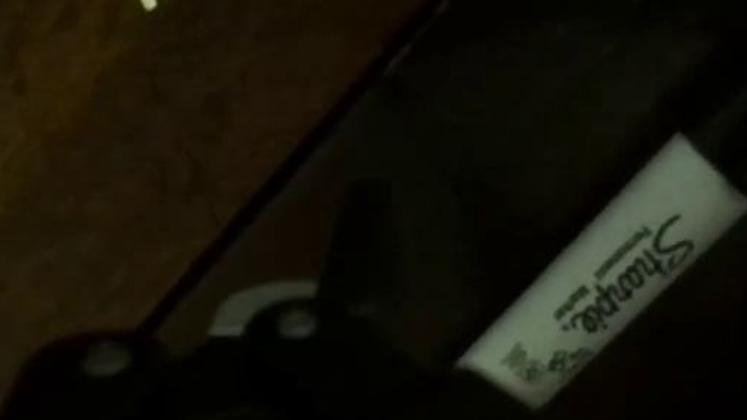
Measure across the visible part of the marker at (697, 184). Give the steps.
Physical size ≈ 2.2 cm
Edges: (660, 150), (737, 221)
Size in pixels = √((737 − 660)² + (221 − 150)²) = 105 px
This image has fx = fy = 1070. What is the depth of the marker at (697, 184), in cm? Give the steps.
Depth = focal length × physical size ÷ size in pixels = 1070 × 2.2 ÷ 105 = 22.4 cm
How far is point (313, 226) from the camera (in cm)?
22.9
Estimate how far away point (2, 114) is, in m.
0.220
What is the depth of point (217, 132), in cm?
22.2
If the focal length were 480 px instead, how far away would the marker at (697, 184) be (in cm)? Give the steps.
Depth = focal length × physical size ÷ size in pixels = 480 × 2.2 ÷ 105 = 10.1 cm
